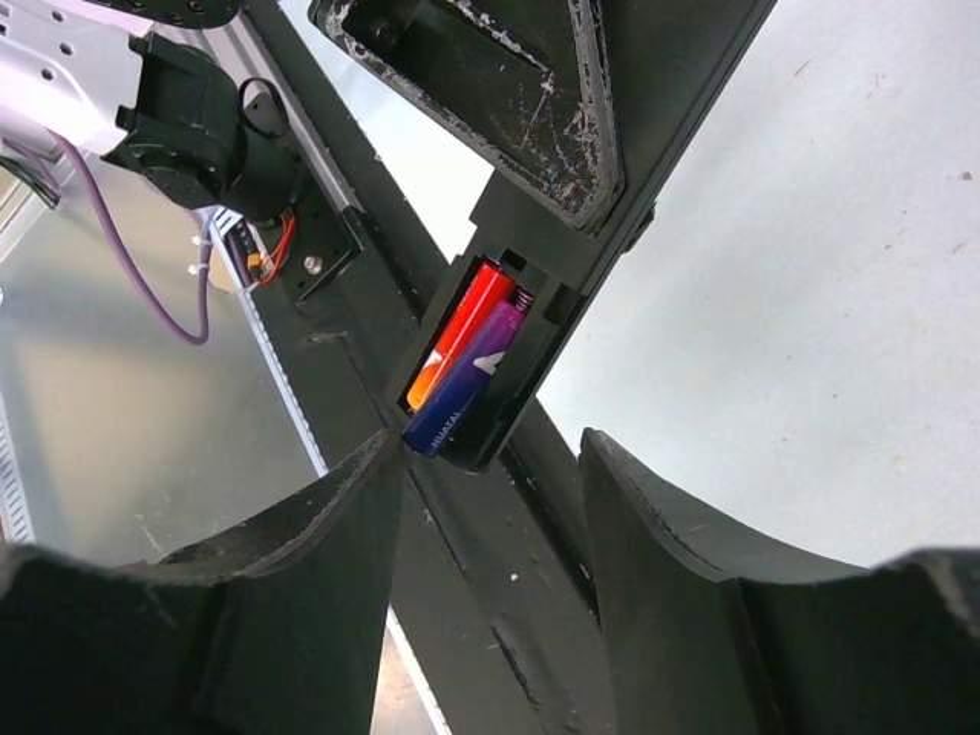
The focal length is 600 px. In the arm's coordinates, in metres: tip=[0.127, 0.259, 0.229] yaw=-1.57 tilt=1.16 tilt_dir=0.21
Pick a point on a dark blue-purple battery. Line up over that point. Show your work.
Dark blue-purple battery: pixel (431, 427)
Spot straight below the gripper: (491, 439)
Error right in the picture ≈ -0.011 m
Error up in the picture ≈ 0.002 m
Picture right, in the arm's axes = (cos(yaw), sin(yaw)) = (cos(-1.57), sin(-1.57)) = (0.001, -1.000)
Picture up, in the arm's axes = (-sin(yaw), cos(yaw)) = (1.000, 0.001)
Move = error right × picture right + error up × picture up = -0.011 × (0.001, -1.000) + 0.002 × (1.000, 0.001) = (0.002, 0.011) m
New position = tip + move = (0.127, 0.259) + (0.002, 0.011) = (0.129, 0.270) m
Distance to move = √(0.002² + 0.011²) = 0.011 m
Lined up to begin with (within 0.02 m)? 0.011 < 0.02, so yes
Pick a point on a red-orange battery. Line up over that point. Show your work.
Red-orange battery: pixel (492, 287)
Spot straight below the gripper: (491, 439)
Error right in the picture ≈ 0.006 m
Error up in the picture ≈ 0.034 m
Picture right, in the arm's axes = (cos(yaw), sin(yaw)) = (cos(-1.57), sin(-1.57)) = (0.001, -1.000)
Picture up, in the arm's axes = (-sin(yaw), cos(yaw)) = (1.000, 0.001)
Move = error right × picture right + error up × picture up = 0.006 × (0.001, -1.000) + 0.034 × (1.000, 0.001) = (0.034, -0.006) m
New position = tip + move = (0.127, 0.259) + (0.034, -0.006) = (0.161, 0.253) m
Distance to move = √(0.034² + (-0.006)²) = 0.035 m
Lined up to begin with (within 0.02 m)? 0.035 ≥ 0.02, so no
